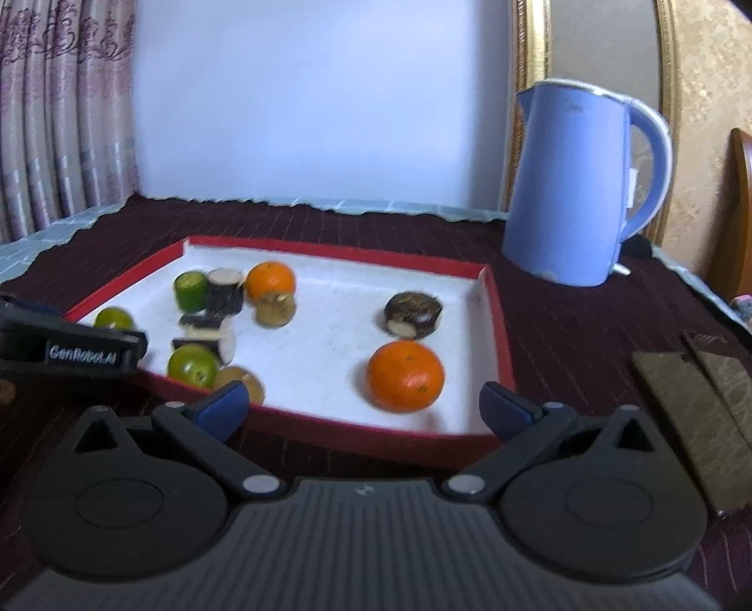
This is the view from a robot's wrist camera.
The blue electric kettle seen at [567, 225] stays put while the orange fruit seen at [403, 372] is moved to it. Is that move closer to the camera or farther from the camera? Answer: farther
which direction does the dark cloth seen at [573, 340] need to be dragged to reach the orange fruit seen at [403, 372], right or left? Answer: left
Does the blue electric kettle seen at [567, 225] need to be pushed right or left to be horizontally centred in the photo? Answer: left
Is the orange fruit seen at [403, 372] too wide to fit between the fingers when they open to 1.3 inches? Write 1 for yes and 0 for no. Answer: 1
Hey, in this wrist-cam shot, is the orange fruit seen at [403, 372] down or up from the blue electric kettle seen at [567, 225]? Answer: down
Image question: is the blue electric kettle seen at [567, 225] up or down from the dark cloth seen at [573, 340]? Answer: up
